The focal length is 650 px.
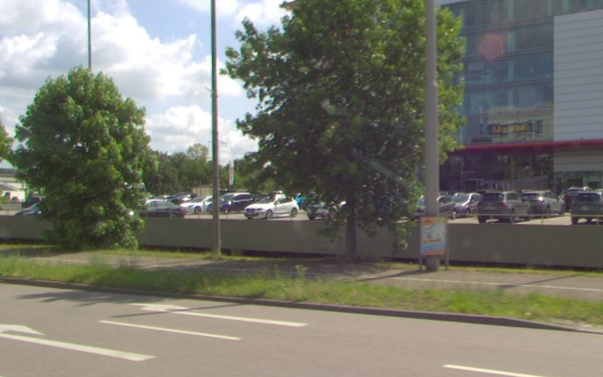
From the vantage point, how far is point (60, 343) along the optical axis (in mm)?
8781

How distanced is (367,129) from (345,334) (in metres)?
9.44

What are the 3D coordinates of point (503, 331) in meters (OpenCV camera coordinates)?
(2.81, 1.91, 8.74)

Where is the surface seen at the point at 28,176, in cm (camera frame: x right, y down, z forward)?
(-970, -38, 2544)

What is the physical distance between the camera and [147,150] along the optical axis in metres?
28.0

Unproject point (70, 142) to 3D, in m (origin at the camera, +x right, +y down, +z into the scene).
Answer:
(-8.47, -1.61, 26.10)

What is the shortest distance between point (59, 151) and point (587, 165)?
5942 centimetres

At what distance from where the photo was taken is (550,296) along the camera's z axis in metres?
10.2

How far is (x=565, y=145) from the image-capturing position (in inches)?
2577

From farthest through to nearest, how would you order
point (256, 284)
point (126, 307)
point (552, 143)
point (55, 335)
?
point (552, 143) > point (256, 284) > point (126, 307) > point (55, 335)

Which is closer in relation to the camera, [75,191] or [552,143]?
[75,191]

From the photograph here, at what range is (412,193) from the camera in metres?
18.0

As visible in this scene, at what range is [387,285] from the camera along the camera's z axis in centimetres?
1201

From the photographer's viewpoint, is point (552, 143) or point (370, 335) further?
point (552, 143)

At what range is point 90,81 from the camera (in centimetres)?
2663

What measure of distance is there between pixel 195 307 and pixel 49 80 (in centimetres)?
1702

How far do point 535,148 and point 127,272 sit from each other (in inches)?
2350

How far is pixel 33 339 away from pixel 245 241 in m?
20.1

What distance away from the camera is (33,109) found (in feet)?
85.5

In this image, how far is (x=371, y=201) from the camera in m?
17.2

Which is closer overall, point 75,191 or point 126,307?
point 126,307

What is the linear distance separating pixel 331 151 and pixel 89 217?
11.6 m

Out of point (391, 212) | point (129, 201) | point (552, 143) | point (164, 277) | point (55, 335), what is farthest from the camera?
point (552, 143)
